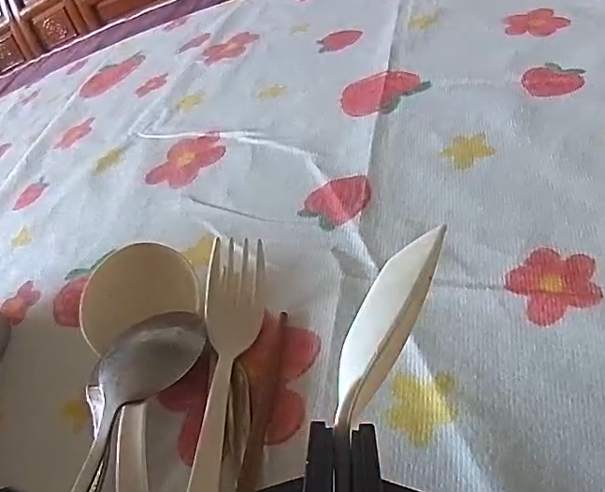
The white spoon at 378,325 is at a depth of 137 mm.
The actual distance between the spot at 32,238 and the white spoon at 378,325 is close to 316 mm.
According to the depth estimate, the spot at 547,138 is 250 mm from the camera.
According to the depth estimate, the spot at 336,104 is 339 mm from the camera.
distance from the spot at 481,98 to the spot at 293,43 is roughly 195 mm
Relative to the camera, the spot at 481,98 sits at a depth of 292 mm.
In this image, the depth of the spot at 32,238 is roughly 374 mm.
